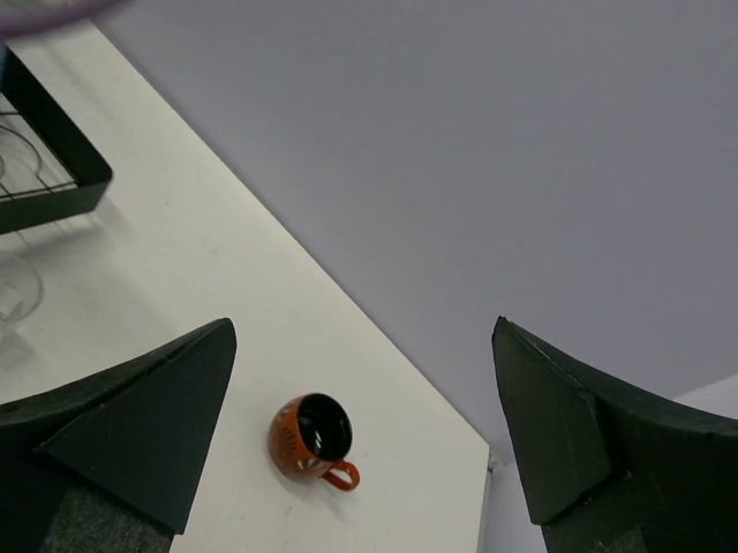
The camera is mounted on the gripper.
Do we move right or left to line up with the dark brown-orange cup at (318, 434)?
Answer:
Left
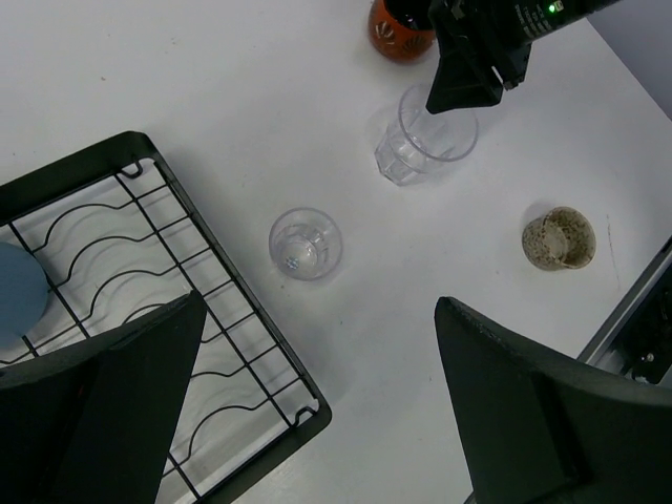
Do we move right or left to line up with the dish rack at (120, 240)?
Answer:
Left
